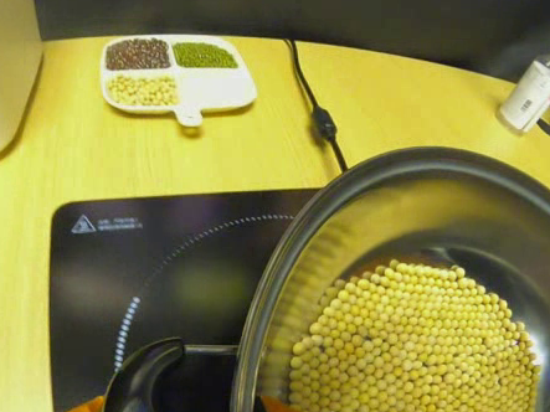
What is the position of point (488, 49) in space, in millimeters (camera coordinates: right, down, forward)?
(395, -313, 578)

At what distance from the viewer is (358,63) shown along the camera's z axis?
0.52m

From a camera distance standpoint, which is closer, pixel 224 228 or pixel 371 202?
pixel 371 202

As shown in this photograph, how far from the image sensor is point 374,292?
8.62 inches

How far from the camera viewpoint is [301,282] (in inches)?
7.26

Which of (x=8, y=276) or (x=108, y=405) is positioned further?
(x=8, y=276)

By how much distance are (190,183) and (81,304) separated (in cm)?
15.3

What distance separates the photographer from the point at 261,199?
0.25m

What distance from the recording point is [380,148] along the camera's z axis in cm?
40.0

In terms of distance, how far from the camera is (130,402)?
0.337ft

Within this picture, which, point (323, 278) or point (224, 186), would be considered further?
point (224, 186)

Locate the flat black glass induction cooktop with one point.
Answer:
[157,258]

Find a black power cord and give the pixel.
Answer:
(319, 114)

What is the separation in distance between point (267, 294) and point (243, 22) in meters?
0.46

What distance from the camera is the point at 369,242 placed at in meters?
0.22

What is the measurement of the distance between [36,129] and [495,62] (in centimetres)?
74.0

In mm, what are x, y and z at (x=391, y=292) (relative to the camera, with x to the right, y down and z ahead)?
(70, 55, 221)

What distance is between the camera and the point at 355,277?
219mm

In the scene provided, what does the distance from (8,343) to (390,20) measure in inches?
24.21
